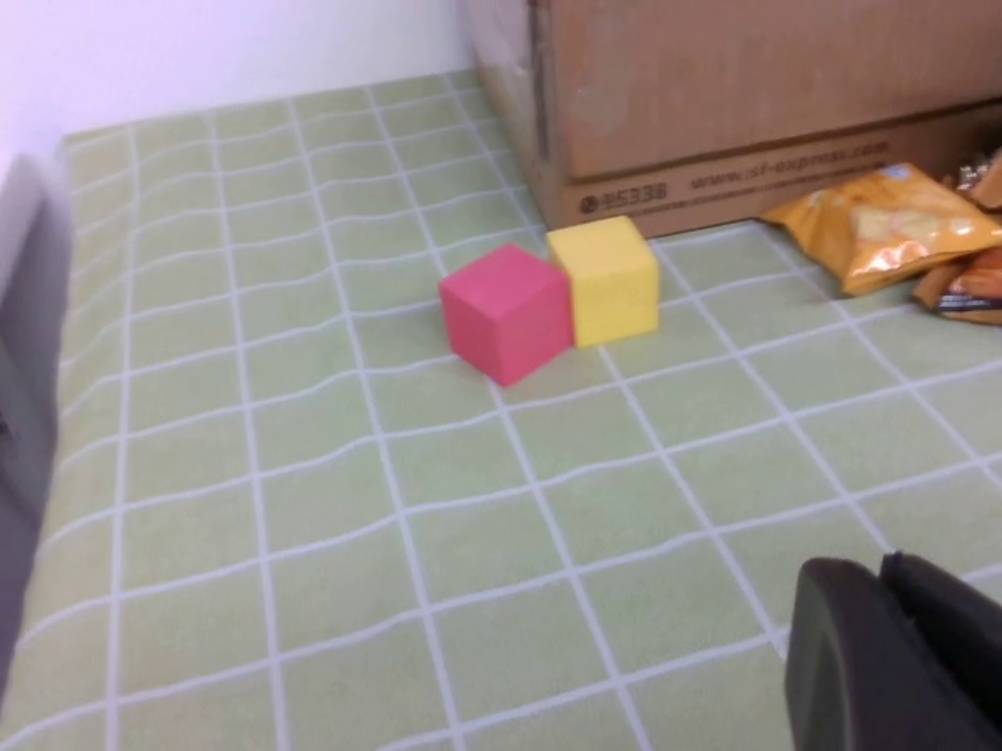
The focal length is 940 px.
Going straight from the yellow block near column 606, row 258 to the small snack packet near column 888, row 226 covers 12 centimeters.
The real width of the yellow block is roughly 4 centimeters.
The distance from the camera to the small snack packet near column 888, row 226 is 40 centimeters.
